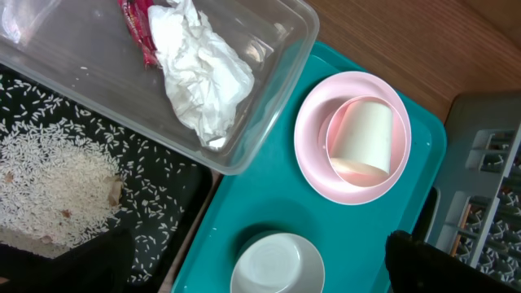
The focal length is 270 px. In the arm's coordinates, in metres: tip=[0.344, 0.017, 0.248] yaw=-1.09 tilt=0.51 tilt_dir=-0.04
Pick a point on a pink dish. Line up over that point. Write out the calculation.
Pink dish: at (350, 85)
Spot straight below the gripper: (207, 169)
Gap right in the picture ≈ 0.198 m
Gap up in the picture ≈ 0.118 m
Picture right, in the arm's axes = (cos(yaw), sin(yaw)) = (cos(-1.09), sin(-1.09)) = (0.462, -0.887)
Picture up, in the arm's axes = (-sin(yaw), cos(yaw)) = (0.887, 0.462)
Move = gap right × picture right + gap up × picture up = 0.198 × (0.462, -0.887) + 0.118 × (0.887, 0.462) = (0.196, -0.121) m
Goal = tip + move = (0.344, 0.017) + (0.196, -0.121) = (0.540, -0.104) m
Length of the move = √(0.196² + (-0.121)²) = 0.230 m
Lined up to begin with (within 0.02 m)? 0.230 ≥ 0.02, so no
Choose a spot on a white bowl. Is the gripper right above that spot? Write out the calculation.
White bowl: at (279, 265)
Spot straight below the gripper: (207, 169)
Gap right in the picture ≈ 0.099 m
Gap up in the picture ≈ -0.137 m
Picture right, in the arm's axes = (cos(yaw), sin(yaw)) = (cos(-1.09), sin(-1.09)) = (0.462, -0.887)
Picture up, in the arm's axes = (-sin(yaw), cos(yaw)) = (0.887, 0.462)
Move = gap right × picture right + gap up × picture up = 0.099 × (0.462, -0.887) + (-0.137) × (0.887, 0.462) = (-0.076, -0.151) m
Goal = tip + move = (0.344, 0.017) + (-0.076, -0.151) = (0.268, -0.134) m
Length of the move = √((-0.076)² + (-0.151)²) = 0.169 m
Lined up (within 0.02 m)? 0.169 ≥ 0.02, so no
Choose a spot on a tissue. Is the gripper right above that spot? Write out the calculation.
Tissue: at (208, 76)
Spot straight below the gripper: (207, 169)
Gap right in the picture ≈ -0.003 m
Gap up in the picture ≈ 0.107 m
Picture right, in the arm's axes = (cos(yaw), sin(yaw)) = (cos(-1.09), sin(-1.09)) = (0.462, -0.887)
Picture up, in the arm's axes = (-sin(yaw), cos(yaw)) = (0.887, 0.462)
Move = gap right × picture right + gap up × picture up = -0.003 × (0.462, -0.887) + 0.107 × (0.887, 0.462) = (0.094, 0.052) m
Goal = tip + move = (0.344, 0.017) + (0.094, 0.052) = (0.438, 0.069) m
Length of the move = √(0.094² + 0.052²) = 0.107 m
Lined up (within 0.02 m)? 0.107 ≥ 0.02, so no
